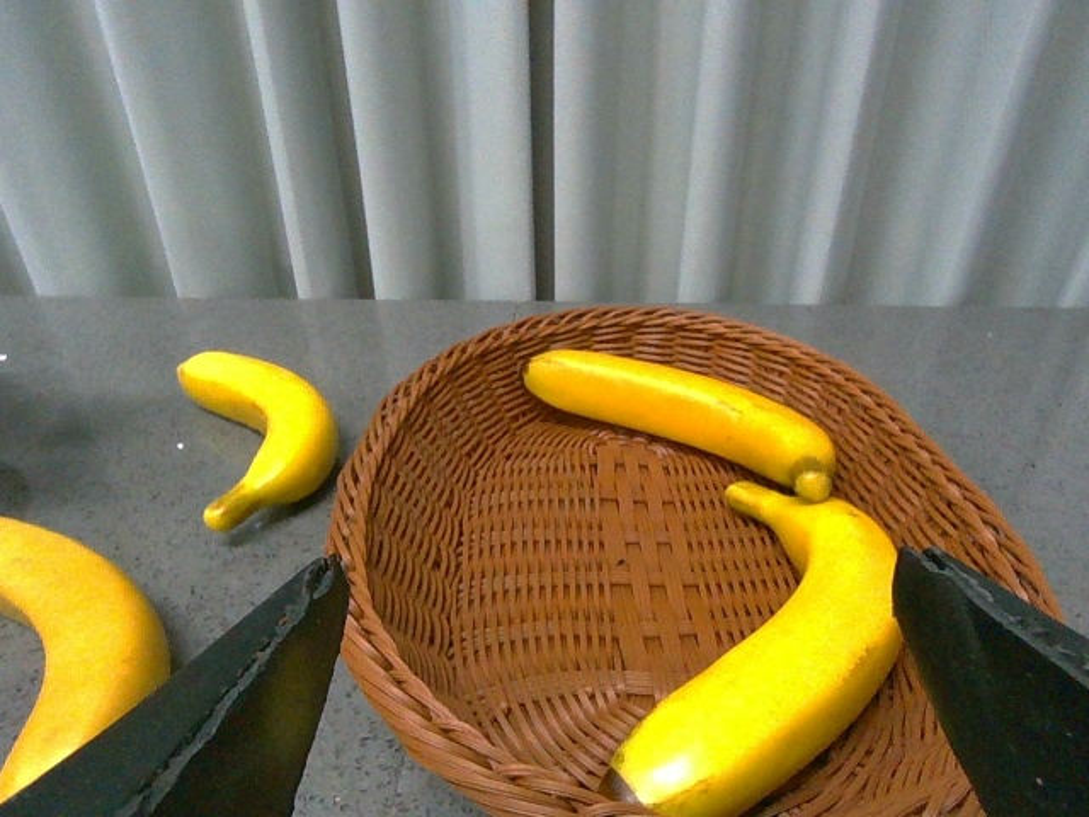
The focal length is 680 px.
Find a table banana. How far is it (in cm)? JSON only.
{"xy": [705, 412], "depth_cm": 36.5}
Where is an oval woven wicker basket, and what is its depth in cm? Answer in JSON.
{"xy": [553, 565], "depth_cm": 31.2}
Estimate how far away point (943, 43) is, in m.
0.54
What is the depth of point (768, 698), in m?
0.21
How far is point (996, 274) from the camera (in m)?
0.64
